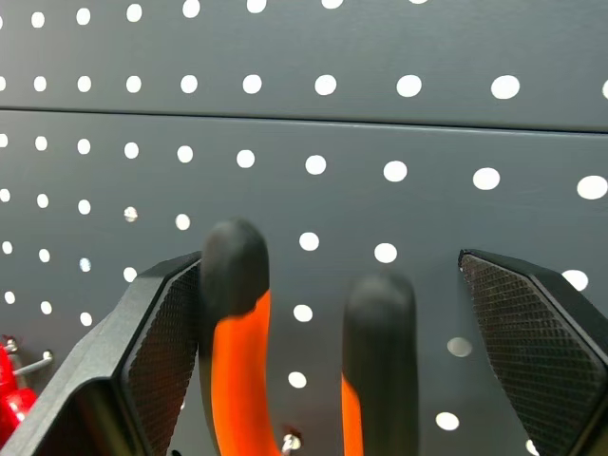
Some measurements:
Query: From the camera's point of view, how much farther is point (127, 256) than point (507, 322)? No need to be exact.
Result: Roughly 71 millimeters.
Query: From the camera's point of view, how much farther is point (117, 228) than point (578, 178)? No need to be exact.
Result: Roughly 53 millimeters.
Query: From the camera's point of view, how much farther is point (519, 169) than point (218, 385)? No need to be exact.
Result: Roughly 21 millimeters.
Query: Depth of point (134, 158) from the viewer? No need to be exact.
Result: Point (134, 158) sits about 145 millimeters away.
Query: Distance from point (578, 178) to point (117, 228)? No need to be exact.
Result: It's about 157 millimeters.
